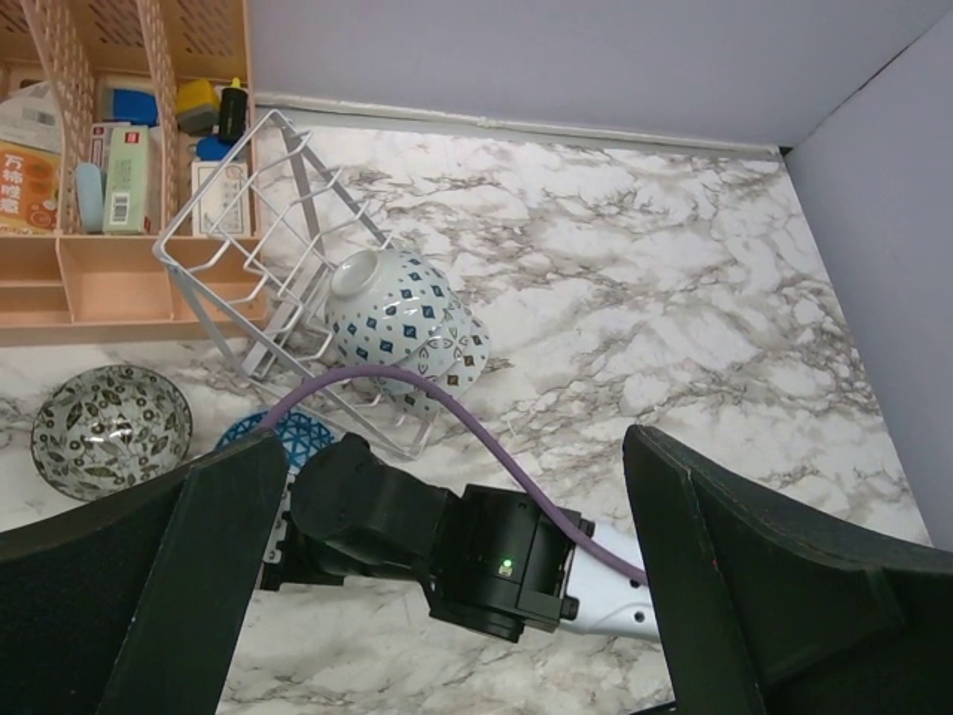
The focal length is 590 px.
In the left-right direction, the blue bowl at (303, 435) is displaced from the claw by 6.0 in to the left.
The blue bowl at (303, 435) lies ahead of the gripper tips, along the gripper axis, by 8.3 in.
